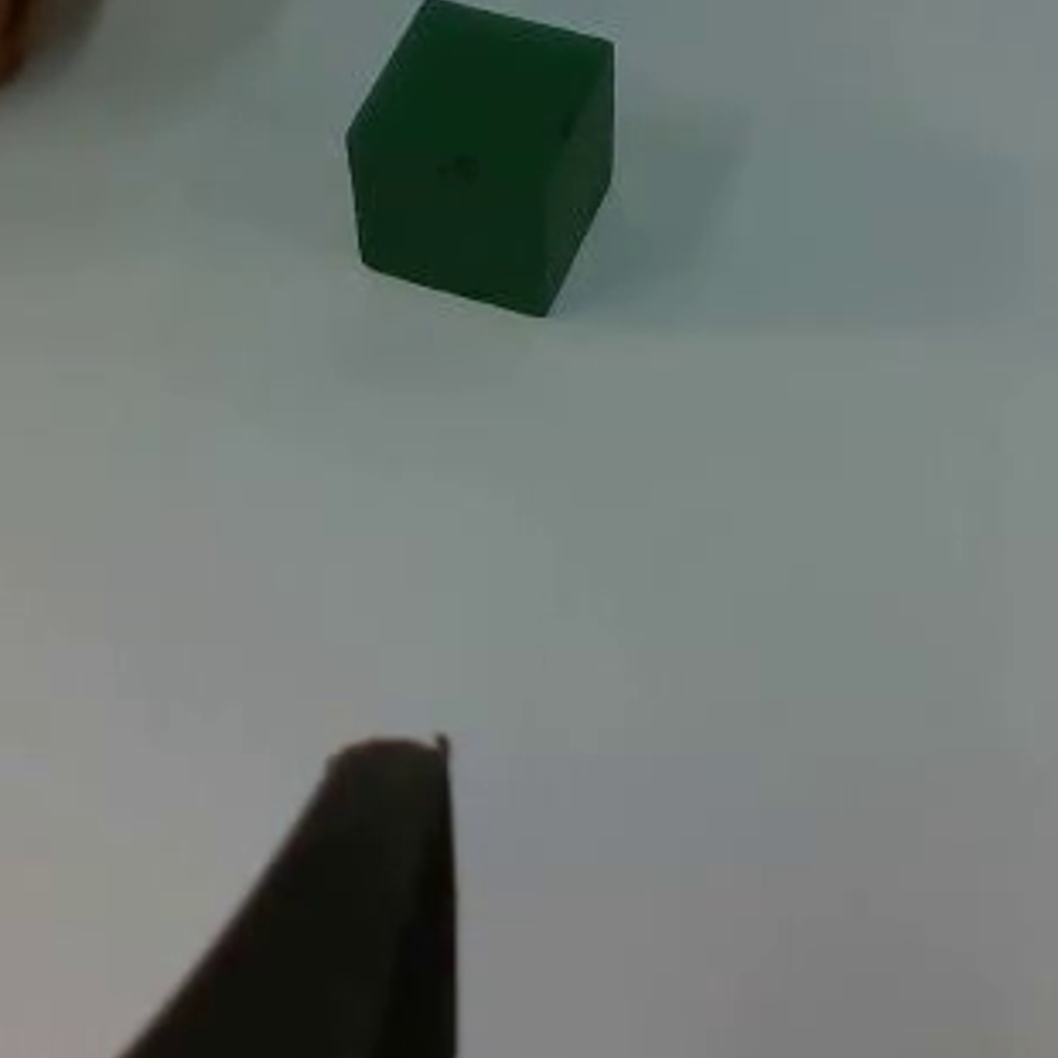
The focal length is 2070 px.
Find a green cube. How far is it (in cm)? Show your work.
Pixel: (479, 141)
Edge pixels: (443, 287), (515, 20)
Size in pixels = √((515 − 443)² + (287 − 20)²) = 277 px
Real size ≈ 6.5 cm
Depth = focal length × real size / size in pixels = 2070 × 6.5 / 277 = 48.6 cm
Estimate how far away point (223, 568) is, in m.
0.452
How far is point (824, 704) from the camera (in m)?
0.427
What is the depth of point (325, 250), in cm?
50.9
